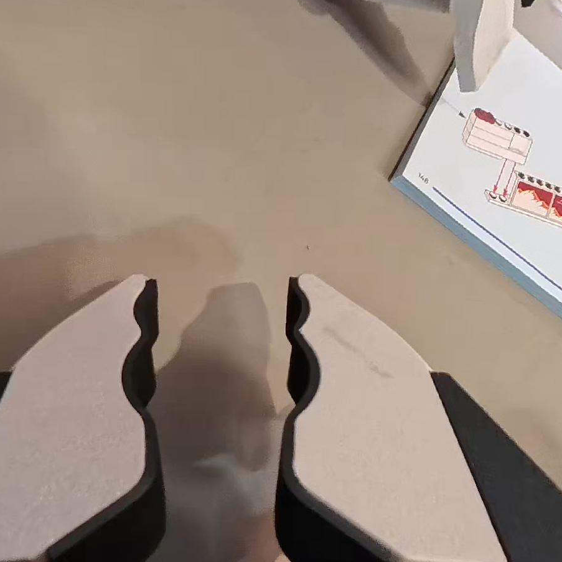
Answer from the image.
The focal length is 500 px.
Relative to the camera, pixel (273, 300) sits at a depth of 169 millimetres.
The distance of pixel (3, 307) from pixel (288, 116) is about 125 millimetres.
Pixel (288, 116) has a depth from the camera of 198 millimetres.
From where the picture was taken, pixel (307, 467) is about 74 millimetres away.
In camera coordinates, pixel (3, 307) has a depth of 131 millimetres.
